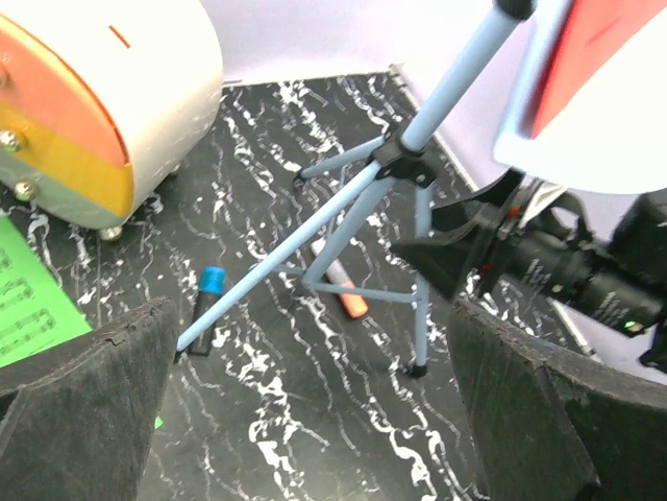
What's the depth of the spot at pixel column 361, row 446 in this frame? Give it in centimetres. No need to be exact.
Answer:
52cm
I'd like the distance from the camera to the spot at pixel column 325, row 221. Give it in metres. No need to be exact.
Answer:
0.39m
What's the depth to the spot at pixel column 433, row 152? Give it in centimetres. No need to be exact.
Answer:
37cm
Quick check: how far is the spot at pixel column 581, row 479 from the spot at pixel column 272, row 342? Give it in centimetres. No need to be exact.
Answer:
48cm
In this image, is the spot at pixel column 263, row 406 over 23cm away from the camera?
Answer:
yes
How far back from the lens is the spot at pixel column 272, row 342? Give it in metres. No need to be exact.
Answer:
0.54m
